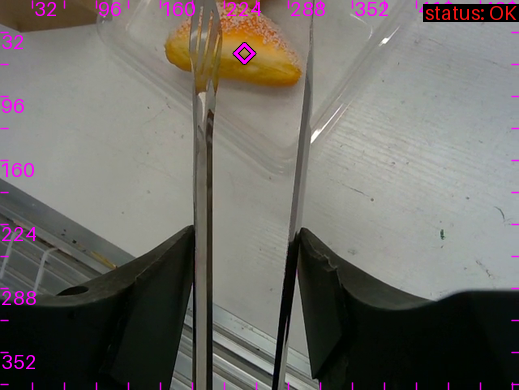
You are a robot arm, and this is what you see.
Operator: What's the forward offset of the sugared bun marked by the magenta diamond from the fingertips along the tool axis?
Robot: 0.147 m
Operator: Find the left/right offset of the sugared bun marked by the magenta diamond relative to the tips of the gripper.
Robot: Left 0.006 m
